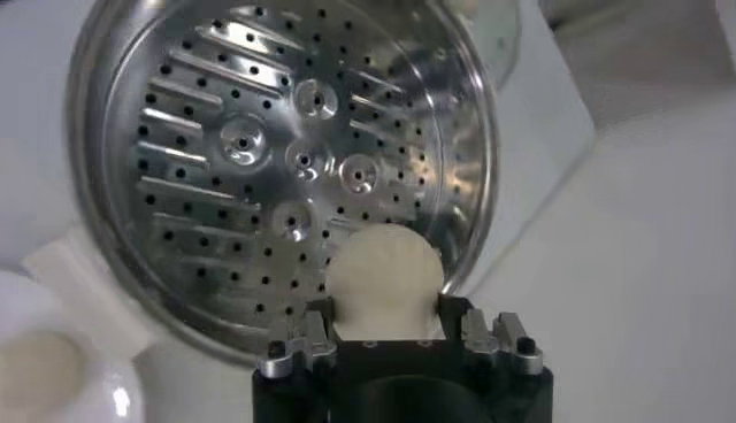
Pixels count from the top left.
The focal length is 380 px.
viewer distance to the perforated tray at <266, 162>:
11.9 inches.
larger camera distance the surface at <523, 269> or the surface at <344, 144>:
The surface at <523, 269>.
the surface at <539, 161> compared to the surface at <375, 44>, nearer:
The surface at <375, 44>.
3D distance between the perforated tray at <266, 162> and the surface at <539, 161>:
20.8 inches.
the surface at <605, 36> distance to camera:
44.0 inches.
